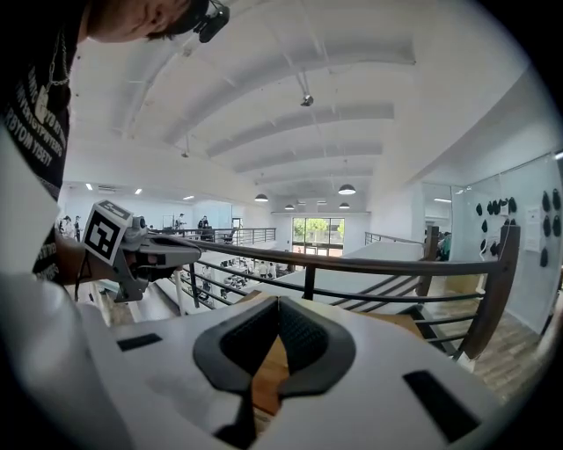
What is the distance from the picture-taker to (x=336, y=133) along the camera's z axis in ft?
9.854

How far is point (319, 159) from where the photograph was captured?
4.235 m

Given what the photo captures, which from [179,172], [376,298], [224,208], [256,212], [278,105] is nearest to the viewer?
[376,298]

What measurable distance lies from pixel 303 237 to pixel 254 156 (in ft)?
13.938

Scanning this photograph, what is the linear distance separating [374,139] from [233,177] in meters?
5.268

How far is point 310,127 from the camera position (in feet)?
9.647

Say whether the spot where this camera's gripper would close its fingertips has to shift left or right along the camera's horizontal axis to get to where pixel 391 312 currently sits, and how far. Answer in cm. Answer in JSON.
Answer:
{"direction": "right", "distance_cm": 183.0}

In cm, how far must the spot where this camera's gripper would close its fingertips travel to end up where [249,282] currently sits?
688.6

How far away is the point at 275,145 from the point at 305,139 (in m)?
0.967

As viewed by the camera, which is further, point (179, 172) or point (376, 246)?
point (179, 172)

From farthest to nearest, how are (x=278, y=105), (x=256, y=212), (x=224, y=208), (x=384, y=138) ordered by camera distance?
(x=256, y=212) > (x=224, y=208) > (x=384, y=138) > (x=278, y=105)

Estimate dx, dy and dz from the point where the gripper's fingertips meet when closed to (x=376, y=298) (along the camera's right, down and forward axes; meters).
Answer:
(0.578, 0.353, 0.536)

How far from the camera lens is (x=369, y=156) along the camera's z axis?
344.7cm

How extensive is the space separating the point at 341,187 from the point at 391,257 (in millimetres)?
2533

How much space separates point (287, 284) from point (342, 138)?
4.145 metres

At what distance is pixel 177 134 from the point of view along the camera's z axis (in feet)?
8.332

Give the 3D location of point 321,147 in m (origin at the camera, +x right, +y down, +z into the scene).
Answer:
(1.294, -2.651, 3.755)

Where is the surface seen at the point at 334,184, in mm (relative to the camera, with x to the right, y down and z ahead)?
(2433, -2088, 5616)

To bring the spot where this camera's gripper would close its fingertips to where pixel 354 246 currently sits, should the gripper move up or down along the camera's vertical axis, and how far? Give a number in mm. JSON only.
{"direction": "down", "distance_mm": 714}

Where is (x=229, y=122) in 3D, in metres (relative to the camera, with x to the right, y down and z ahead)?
(-1.311, -2.733, 2.715)

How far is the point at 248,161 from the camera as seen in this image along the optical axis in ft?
15.812

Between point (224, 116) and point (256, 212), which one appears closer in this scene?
point (224, 116)

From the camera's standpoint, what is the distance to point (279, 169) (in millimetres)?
5134

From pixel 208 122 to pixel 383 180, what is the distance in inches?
209.97

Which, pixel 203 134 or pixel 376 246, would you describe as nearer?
pixel 376 246

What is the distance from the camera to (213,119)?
2.487m

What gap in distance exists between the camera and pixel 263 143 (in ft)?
12.284
